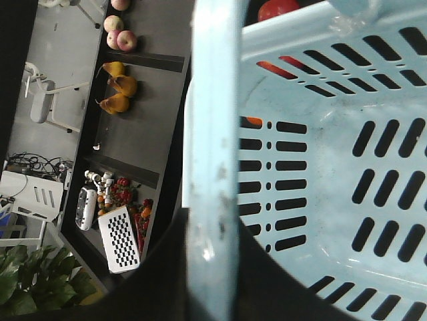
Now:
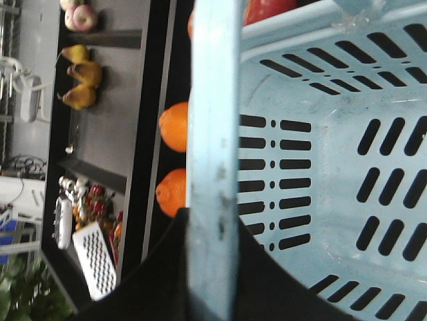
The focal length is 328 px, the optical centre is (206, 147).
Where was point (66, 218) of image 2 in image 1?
[90, 204]
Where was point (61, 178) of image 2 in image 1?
[87, 171]
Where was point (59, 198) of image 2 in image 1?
[84, 188]
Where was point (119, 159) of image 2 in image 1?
[147, 157]
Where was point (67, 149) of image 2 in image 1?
[94, 147]
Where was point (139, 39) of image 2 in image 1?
[178, 64]
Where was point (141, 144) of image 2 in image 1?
[174, 144]
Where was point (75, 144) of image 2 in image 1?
[102, 143]
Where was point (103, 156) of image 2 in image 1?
[131, 154]
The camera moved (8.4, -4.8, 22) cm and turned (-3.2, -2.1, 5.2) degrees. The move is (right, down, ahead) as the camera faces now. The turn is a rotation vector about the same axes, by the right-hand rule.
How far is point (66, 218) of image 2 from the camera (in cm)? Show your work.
Same point in image 1: (90, 204)
Lens distortion: small
Corrected for the turn = (90, 204) rotated by (3.2, 2.1, -5.2) degrees = (109, 194)
Shift in x = 109 - 66 = 43 px
Pixels from centre = 109 - 206 = -97 px
Depth = (focal length · move right - pixels from centre · move ahead) / shift = (328 · 8.4 - (-97) · 22) / 43 = (2755.2 - (-2134)) / 43 = 4889.2 / 43 = 113.7 cm
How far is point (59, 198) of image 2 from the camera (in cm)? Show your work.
Same point in image 1: (84, 188)
Lens distortion: small
Corrected for the turn = (84, 188) rotated by (3.2, 2.1, -5.2) degrees = (101, 179)
Shift in x = 101 - 59 = 42 px
Pixels from centre = 101 - 206 = -105 px
Depth = (focal length · move right - pixels from centre · move ahead) / shift = (328 · 8.4 - (-105) · 22) / 42 = (2755.2 - (-2310)) / 42 = 5065.2 / 42 = 120.6 cm
